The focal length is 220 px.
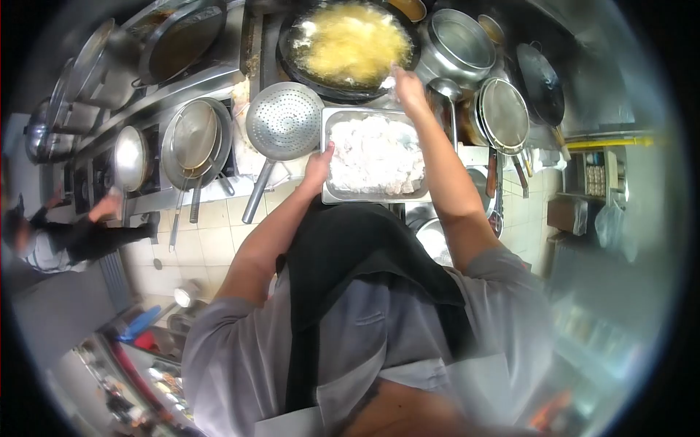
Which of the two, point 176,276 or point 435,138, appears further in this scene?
point 176,276

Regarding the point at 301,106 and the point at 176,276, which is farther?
the point at 176,276

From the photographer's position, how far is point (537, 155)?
28.48 inches

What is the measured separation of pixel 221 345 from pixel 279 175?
56.5cm

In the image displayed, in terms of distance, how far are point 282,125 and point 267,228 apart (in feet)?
1.33

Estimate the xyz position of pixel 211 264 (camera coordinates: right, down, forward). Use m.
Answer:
(-0.968, 0.418, 1.446)

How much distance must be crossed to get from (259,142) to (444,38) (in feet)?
3.03

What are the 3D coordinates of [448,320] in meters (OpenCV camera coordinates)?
(0.113, 0.117, 0.194)

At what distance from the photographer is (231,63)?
58.2 centimetres

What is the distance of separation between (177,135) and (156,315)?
1.30 meters

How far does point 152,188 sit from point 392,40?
1062 millimetres

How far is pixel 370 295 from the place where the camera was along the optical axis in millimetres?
253

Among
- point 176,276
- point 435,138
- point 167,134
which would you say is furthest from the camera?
point 176,276

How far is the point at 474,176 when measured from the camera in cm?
103.1

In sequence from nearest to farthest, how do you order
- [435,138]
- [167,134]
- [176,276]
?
[435,138]
[167,134]
[176,276]

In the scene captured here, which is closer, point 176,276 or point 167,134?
point 167,134

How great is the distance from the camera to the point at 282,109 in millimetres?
680

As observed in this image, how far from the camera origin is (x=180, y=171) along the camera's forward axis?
649 millimetres

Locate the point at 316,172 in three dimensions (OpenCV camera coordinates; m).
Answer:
(-0.061, -0.090, 0.550)

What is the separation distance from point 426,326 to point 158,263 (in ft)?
6.59

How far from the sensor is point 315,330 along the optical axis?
0.20 metres

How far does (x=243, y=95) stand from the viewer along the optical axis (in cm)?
68.0

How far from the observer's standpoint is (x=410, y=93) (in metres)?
0.38
